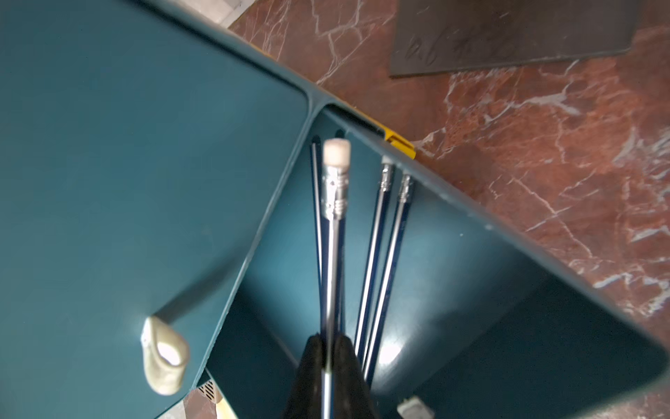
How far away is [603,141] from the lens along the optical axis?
148 millimetres

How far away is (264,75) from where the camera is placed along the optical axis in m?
0.06

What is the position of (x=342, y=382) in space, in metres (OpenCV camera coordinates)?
(0.004, 0.046, 0.068)

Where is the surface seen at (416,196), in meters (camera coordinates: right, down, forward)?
(0.052, -0.008, 0.138)

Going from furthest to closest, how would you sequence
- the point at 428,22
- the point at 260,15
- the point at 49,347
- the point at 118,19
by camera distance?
the point at 260,15 > the point at 428,22 > the point at 49,347 > the point at 118,19

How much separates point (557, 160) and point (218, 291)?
223mm

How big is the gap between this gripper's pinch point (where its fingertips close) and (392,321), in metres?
0.07

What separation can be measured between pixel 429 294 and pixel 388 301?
0.088 ft

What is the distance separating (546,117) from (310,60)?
0.22 metres

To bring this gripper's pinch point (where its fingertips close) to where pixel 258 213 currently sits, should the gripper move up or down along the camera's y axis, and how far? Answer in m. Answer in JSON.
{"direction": "up", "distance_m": 0.050}

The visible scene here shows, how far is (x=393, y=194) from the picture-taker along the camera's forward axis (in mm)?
144

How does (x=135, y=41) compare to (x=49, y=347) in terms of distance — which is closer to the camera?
(x=135, y=41)

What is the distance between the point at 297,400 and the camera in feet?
0.21

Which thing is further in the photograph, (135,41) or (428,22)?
(428,22)

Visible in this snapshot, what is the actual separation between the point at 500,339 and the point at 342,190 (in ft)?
0.37

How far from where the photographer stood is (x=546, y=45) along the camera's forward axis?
6.12 inches

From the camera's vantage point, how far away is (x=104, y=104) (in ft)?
0.15

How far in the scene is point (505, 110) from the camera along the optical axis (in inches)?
6.78

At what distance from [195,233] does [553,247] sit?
221mm

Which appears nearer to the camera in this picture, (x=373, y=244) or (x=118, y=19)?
(x=118, y=19)

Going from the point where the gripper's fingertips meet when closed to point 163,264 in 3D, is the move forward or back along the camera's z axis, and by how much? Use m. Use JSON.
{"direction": "back", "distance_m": 0.020}

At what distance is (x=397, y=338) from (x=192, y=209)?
14.4 centimetres

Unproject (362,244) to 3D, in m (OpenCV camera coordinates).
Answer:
(0.023, 0.021, 0.159)

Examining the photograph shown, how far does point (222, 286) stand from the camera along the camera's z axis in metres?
0.11

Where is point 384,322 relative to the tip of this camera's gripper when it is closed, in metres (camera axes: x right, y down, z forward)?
(0.038, 0.019, 0.062)

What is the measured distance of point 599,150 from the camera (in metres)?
0.15

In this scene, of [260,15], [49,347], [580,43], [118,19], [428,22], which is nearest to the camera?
[118,19]
